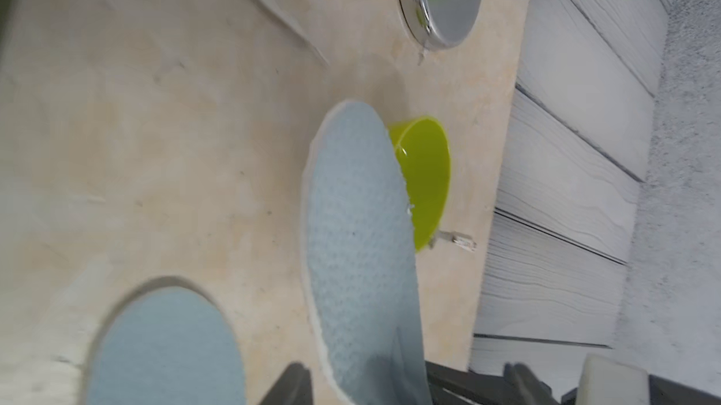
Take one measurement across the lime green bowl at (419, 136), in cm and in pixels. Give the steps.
True size ≈ 9.5 cm
Edges: (414, 119), (438, 225)
Size in pixels = sqrt((438 - 414)^2 + (225 - 119)^2) = 109 px
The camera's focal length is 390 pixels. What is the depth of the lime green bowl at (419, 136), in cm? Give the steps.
Depth = focal length * true size / size in pixels = 390 * 9.5 / 109 = 34.0 cm
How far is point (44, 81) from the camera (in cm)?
15.7
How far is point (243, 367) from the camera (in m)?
0.262
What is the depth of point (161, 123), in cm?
19.8
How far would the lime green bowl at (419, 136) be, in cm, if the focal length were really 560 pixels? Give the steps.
Depth = focal length * true size / size in pixels = 560 * 9.5 / 109 = 48.8 cm
